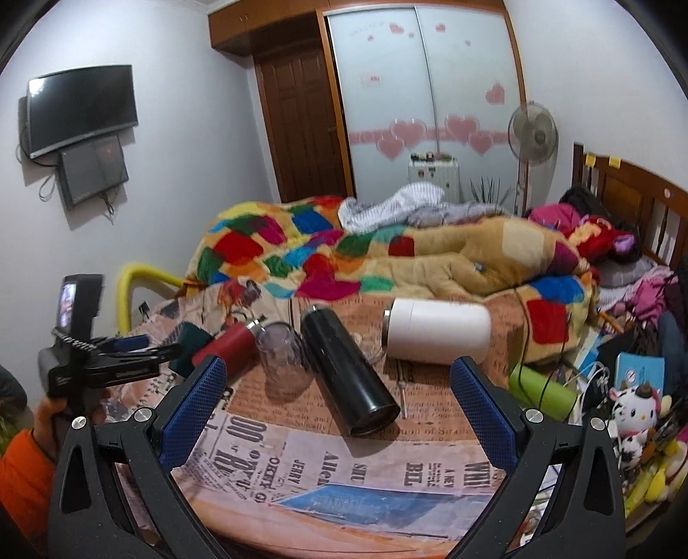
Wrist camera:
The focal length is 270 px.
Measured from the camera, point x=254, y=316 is 23.9 in away.
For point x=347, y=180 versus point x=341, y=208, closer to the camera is point x=341, y=208.
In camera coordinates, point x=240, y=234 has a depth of 34.3 in.
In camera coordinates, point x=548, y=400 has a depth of 13.1 in.
